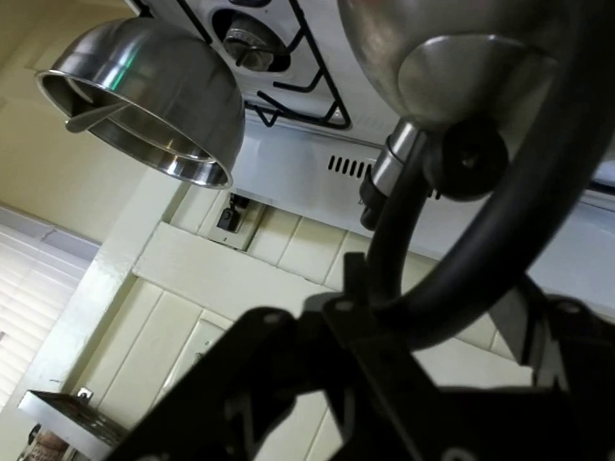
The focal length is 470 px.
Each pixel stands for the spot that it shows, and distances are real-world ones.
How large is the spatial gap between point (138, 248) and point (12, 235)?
426mm

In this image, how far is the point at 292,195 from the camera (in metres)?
0.651

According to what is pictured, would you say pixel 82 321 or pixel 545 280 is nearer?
pixel 545 280

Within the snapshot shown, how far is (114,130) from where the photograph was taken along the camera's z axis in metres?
0.590

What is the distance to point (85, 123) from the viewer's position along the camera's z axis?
22.02 inches

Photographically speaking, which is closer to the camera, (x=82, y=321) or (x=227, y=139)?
(x=227, y=139)

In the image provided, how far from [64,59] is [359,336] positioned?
44.6 centimetres

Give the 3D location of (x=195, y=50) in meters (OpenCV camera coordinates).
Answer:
(-0.109, -0.176, 0.470)

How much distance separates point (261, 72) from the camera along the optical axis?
1.816ft

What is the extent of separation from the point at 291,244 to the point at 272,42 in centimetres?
31.2

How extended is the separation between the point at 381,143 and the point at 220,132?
0.216m

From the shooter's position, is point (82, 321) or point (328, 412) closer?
point (328, 412)

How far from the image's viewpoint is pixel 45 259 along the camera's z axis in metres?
0.991

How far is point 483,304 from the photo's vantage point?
0.368 ft

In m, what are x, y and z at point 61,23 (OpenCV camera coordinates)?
(-0.695, -0.588, 1.387)

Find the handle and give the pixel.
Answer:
[521,210]

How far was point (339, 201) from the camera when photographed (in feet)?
2.028

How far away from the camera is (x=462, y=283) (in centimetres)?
11.0
